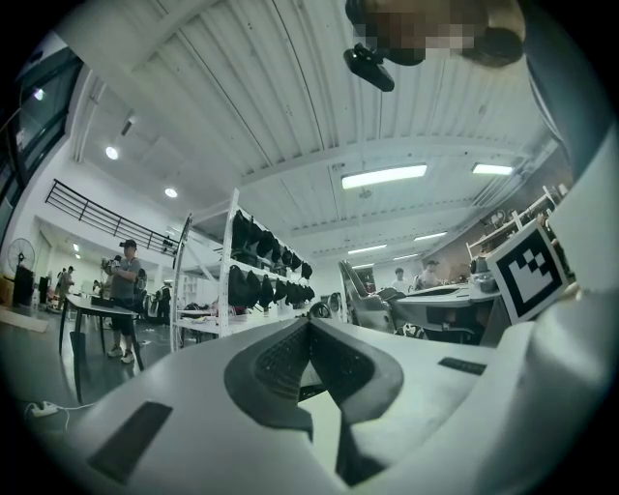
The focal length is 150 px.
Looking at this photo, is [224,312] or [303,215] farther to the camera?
[303,215]

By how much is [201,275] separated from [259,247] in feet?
2.12

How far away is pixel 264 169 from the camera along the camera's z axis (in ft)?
6.31

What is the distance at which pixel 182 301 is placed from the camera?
17.329ft

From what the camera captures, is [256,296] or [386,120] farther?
[386,120]

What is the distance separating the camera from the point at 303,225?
3.71 m

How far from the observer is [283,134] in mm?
1511

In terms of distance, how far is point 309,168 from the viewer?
1830mm

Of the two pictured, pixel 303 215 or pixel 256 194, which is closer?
pixel 256 194

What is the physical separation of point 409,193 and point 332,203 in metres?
1.74

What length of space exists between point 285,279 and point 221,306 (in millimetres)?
980

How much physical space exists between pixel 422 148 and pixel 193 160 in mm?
3170

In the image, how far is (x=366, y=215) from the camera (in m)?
3.47

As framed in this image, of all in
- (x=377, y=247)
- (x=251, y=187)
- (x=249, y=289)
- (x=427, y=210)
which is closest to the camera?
(x=249, y=289)

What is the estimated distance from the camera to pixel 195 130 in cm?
117.6

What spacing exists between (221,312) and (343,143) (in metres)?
2.22

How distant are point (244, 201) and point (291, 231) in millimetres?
1601

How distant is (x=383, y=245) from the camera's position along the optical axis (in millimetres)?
4498

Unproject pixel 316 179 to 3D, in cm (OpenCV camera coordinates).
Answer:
(12.6, -112.8, 228.7)

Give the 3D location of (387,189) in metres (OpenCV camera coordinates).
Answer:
(1.566, -1.151, 2.613)

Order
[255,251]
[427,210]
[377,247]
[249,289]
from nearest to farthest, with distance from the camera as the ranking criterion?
[249,289] → [255,251] → [427,210] → [377,247]

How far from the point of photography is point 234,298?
801 millimetres

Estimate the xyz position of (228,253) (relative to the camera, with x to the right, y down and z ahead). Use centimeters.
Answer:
(-52.1, 4.3, 87.7)
